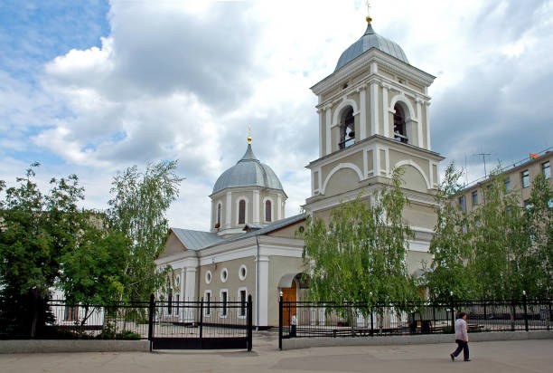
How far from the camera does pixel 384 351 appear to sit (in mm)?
14508

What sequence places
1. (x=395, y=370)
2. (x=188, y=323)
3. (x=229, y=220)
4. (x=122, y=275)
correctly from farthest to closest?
(x=229, y=220), (x=188, y=323), (x=122, y=275), (x=395, y=370)

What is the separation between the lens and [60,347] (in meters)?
14.4

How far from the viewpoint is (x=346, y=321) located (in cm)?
1836

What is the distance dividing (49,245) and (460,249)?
15.2 metres

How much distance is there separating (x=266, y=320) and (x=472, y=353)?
14618mm

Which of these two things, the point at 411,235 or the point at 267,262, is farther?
the point at 267,262

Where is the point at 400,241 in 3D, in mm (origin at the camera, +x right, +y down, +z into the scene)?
(4636, 2040, 17797)

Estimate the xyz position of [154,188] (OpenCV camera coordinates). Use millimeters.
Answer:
(-4953, 92, 19438)

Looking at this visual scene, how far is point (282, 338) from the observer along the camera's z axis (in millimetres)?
15289

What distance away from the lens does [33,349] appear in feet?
46.6

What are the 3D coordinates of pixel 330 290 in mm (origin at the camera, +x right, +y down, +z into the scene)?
(1946, 3746, 17266)

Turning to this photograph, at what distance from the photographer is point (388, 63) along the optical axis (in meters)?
26.2

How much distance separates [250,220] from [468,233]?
72.4ft

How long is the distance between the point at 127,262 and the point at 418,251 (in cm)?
1558

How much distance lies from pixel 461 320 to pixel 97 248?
37.0 feet

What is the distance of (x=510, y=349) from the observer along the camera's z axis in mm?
14875

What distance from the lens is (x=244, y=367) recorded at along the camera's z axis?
11.7 metres

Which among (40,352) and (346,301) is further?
(346,301)

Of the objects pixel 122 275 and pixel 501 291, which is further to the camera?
pixel 501 291

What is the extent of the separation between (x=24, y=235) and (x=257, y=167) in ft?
93.1

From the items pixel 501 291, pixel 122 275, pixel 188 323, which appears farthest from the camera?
pixel 188 323

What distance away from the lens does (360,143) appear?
2506 cm
